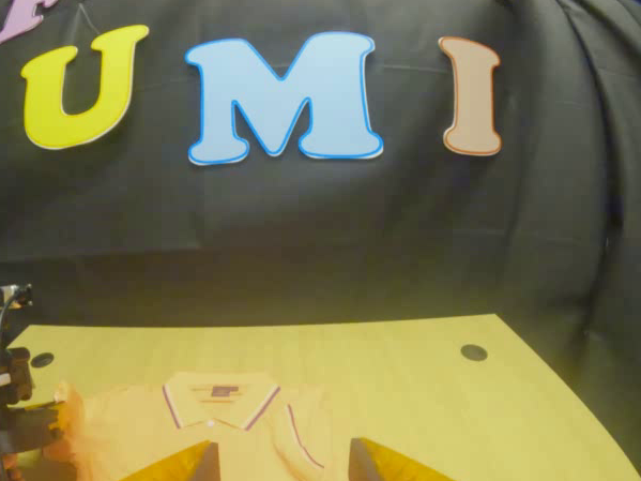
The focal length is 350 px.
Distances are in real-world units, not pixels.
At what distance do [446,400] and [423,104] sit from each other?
594mm

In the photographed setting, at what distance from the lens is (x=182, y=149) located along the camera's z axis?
1.901 ft

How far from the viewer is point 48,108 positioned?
1.653ft

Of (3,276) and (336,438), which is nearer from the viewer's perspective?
(336,438)

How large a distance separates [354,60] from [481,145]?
0.31 m

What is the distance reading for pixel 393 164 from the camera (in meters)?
0.62

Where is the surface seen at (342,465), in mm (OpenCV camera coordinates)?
(36, 299, 324)

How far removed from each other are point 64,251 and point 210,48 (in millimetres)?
558

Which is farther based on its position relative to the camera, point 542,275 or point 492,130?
point 542,275

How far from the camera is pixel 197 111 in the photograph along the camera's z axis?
22.42 inches

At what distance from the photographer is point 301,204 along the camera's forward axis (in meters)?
0.62

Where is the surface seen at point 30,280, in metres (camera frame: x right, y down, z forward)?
(-0.660, 0.068, 0.571)

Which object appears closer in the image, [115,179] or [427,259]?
[115,179]

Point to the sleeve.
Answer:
[87, 429]

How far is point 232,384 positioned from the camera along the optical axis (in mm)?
458

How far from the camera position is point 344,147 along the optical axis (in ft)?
2.00

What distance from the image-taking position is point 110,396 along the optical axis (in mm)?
389

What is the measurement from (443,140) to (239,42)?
0.45 m
